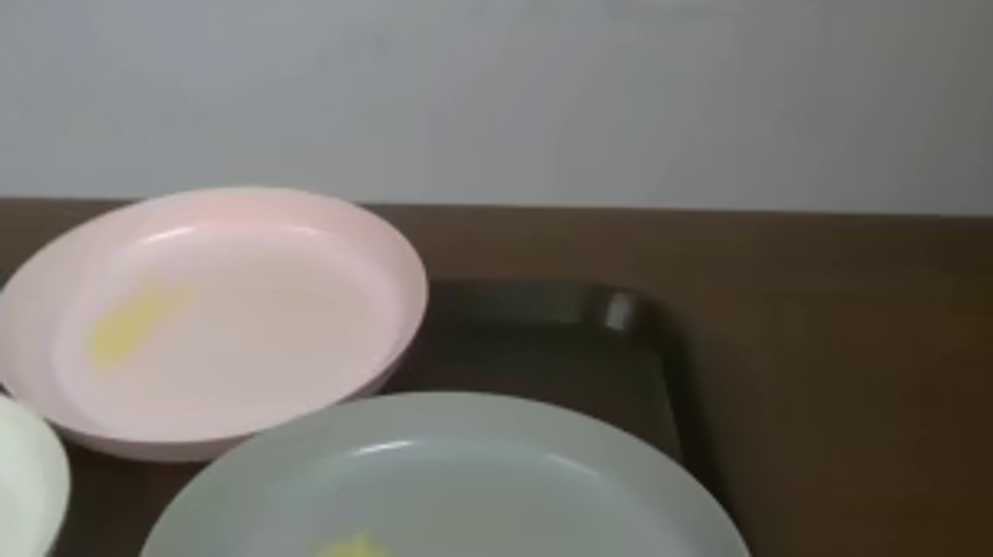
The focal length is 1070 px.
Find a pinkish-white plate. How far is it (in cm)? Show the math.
Pixel: (209, 314)
Opposite edges: (15, 394), (402, 235)
Size in the image = √((402 − 15)² + (394 − 235)²) = 418 px
Real size ≈ 18.4 cm
Distance = focal length × real size / size in the image = 1070 × 18.4 / 418 = 47.1 cm
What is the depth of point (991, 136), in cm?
58.4
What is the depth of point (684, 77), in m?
0.586
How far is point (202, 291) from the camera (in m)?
0.508
